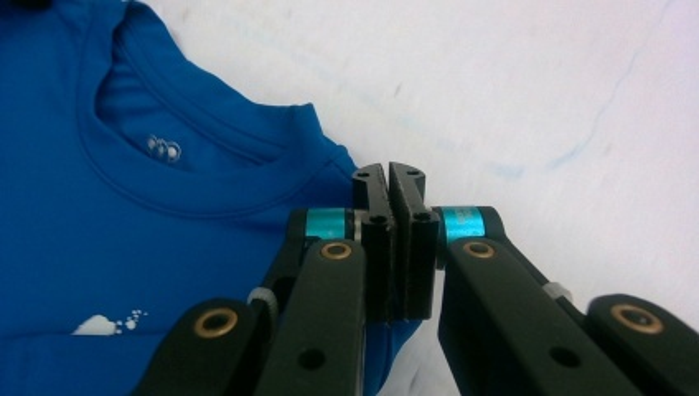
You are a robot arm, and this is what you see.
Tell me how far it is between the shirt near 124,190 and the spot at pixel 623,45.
22.1 cm
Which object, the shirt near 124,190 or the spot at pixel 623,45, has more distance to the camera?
The spot at pixel 623,45
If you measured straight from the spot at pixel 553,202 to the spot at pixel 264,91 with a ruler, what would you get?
12.7 cm
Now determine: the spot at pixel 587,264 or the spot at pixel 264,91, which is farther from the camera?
The spot at pixel 264,91
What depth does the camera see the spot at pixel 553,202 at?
13.0 cm
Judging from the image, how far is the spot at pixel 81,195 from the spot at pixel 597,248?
18.4 cm
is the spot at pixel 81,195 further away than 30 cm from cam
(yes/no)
No
